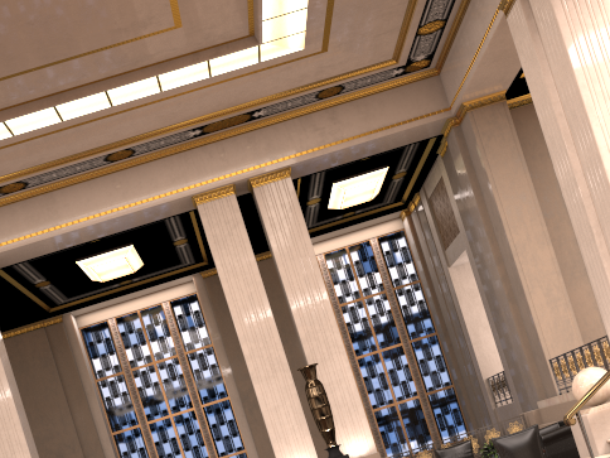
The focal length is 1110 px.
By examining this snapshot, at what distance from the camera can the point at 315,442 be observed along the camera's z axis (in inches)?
1013

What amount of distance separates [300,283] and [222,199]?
6.59 ft

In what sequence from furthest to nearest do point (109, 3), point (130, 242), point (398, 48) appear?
point (130, 242)
point (398, 48)
point (109, 3)

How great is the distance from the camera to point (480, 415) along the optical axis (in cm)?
2528

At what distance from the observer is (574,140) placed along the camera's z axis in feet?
48.5

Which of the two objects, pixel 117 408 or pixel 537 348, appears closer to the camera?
pixel 537 348

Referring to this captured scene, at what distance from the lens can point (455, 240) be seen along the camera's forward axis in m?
23.5

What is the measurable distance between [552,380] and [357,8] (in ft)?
22.6

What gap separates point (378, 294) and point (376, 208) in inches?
83.1

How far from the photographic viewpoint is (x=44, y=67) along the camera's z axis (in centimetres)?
1577

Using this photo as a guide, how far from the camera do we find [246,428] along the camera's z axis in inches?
1017

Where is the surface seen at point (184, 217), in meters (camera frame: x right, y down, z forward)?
(-2.32, -0.20, 21.86)

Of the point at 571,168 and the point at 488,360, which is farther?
the point at 488,360

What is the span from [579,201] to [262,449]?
1303 centimetres

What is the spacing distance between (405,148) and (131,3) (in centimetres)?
849

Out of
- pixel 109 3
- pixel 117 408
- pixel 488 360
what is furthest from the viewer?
pixel 117 408

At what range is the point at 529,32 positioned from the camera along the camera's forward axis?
15.1 meters

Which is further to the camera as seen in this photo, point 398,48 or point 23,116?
point 398,48

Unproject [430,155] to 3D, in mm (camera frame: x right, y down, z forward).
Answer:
(2501, -1412, 22867)

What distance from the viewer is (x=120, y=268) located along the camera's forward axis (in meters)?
23.3

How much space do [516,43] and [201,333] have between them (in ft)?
43.7

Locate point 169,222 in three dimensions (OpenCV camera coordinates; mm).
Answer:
(-2616, -102, 21860)

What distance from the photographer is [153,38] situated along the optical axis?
16.0 metres
